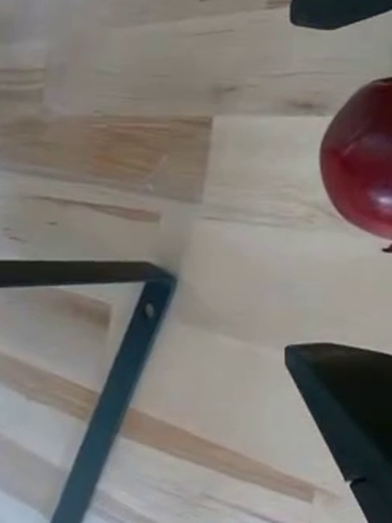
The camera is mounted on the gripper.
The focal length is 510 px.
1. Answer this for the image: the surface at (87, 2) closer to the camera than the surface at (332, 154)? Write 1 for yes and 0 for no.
0
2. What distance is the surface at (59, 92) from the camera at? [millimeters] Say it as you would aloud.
two hundred seventy-nine millimetres
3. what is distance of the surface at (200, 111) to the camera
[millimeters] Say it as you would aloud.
two hundred twenty-two millimetres
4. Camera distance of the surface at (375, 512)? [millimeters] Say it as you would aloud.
sixty-nine millimetres
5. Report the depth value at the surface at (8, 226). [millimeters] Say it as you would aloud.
three hundred four millimetres
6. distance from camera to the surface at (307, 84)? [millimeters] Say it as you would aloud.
one hundred ninety-one millimetres
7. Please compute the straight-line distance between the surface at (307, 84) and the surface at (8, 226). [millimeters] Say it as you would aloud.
one hundred ninety-four millimetres
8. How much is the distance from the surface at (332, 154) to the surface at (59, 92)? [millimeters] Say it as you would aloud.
one hundred eighty-eight millimetres
